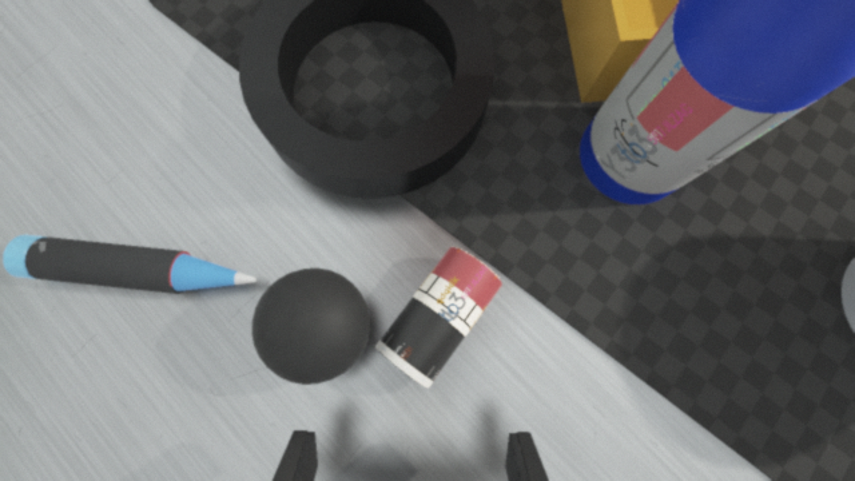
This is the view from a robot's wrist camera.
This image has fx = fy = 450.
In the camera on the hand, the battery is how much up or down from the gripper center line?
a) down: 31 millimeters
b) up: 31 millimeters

b

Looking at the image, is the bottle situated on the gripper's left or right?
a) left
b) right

b

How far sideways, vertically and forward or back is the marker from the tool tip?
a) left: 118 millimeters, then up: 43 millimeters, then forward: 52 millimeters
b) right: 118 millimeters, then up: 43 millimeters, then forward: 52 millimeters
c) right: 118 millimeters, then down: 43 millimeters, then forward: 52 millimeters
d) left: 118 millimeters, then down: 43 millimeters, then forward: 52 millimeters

a

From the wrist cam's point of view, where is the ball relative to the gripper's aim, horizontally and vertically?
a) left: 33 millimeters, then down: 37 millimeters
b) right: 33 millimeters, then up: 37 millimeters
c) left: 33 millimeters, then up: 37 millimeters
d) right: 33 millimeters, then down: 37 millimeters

c

